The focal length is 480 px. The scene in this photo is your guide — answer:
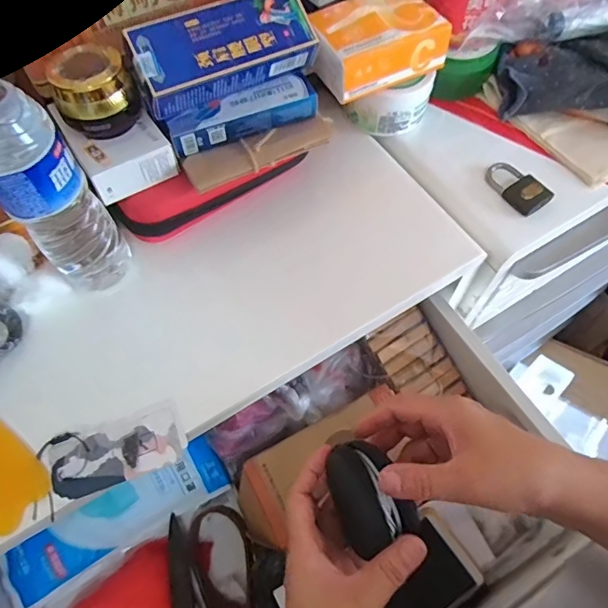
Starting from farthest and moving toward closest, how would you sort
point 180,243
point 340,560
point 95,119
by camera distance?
1. point 180,243
2. point 95,119
3. point 340,560

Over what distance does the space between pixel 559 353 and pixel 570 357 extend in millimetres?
24

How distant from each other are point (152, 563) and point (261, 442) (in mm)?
147

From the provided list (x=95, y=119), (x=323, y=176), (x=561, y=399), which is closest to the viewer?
(x=95, y=119)

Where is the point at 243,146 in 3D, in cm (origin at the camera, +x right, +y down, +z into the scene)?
(-5.6, -14.6, 44.0)

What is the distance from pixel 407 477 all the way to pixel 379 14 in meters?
0.41

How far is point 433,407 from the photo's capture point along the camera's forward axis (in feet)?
1.05

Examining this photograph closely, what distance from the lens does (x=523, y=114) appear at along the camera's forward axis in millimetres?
530

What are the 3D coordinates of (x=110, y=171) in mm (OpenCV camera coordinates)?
(-163, -111, 399)

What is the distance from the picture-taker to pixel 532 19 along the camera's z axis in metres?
0.48

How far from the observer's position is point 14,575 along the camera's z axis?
425mm

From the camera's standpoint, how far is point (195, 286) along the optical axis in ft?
1.57

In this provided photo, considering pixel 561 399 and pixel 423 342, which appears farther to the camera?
pixel 561 399

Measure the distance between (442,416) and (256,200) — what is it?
314 millimetres

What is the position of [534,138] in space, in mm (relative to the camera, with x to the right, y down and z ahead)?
(254, -183, 525)

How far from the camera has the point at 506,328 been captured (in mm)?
1128

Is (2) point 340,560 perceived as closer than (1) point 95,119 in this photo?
Yes

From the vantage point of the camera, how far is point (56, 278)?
0.42 m

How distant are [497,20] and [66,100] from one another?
421 millimetres

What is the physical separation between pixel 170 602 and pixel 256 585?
78 mm

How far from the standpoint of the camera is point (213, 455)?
18.82 inches

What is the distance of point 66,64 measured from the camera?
37.1cm
